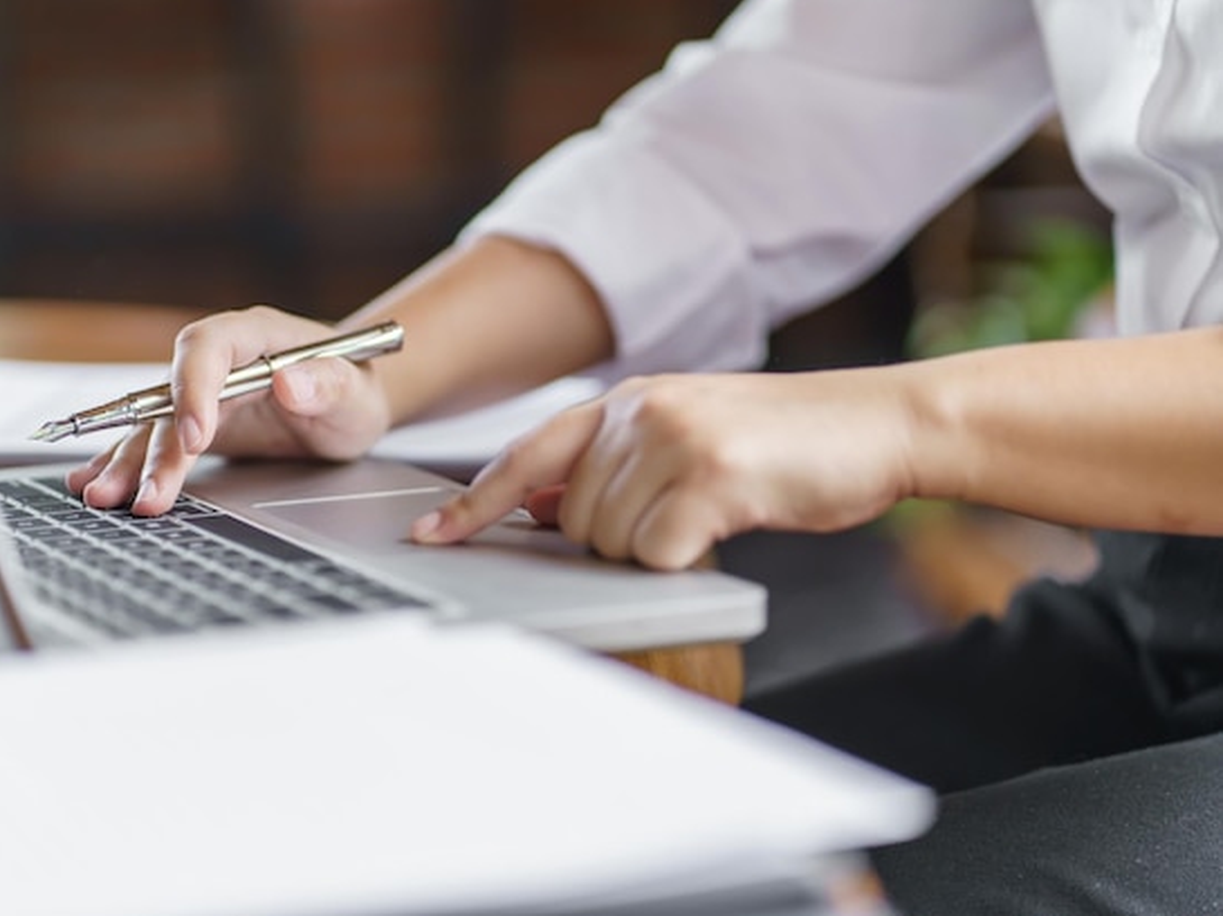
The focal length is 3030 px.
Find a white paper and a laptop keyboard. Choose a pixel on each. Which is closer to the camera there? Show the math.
White paper: at (88, 385), depth: about 126.6 cm
Laptop keyboard: at (176, 569), depth: about 86.2 cm
Depths: 86.2 < 126.6
Answer: laptop keyboard
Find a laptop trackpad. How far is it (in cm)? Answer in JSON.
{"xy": [400, 517], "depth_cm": 96.1}
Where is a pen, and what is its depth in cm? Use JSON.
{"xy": [232, 385], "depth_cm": 102.2}
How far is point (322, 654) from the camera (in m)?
0.743
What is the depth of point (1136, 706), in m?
1.155
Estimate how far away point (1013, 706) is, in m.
1.176
